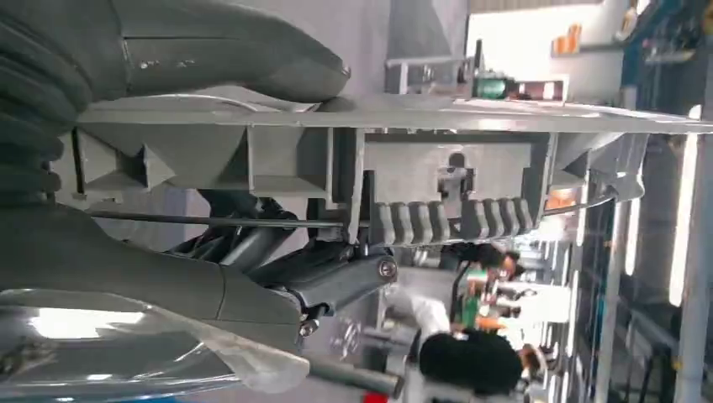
Estimate how far from the lens the point at 406,157 is.
1. 5.5 cm
2. 10.3 cm
Answer: 2
